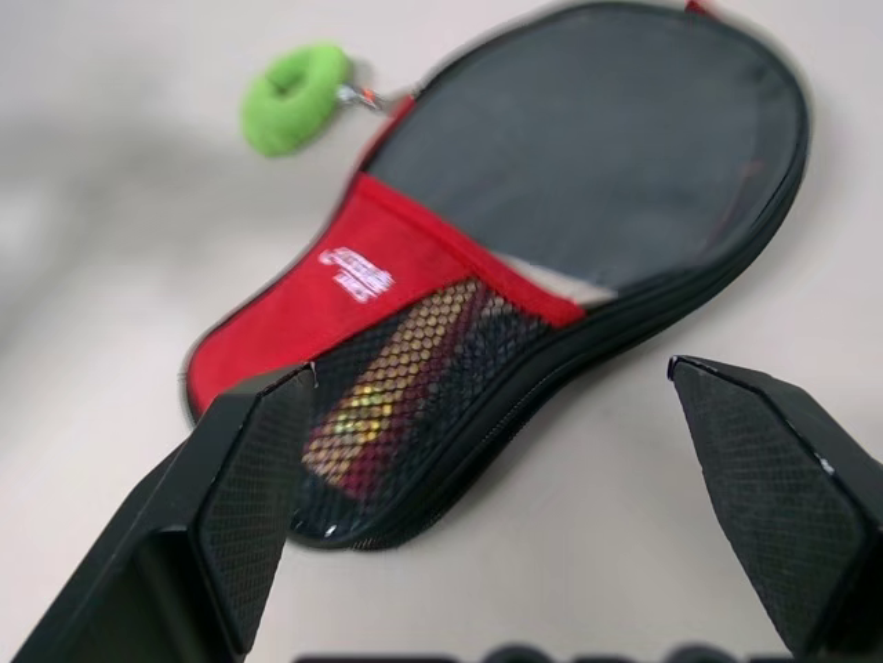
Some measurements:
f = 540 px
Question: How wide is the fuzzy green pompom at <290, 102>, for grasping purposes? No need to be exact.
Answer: 7 centimeters

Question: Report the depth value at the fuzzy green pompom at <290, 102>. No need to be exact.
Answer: 30 centimeters

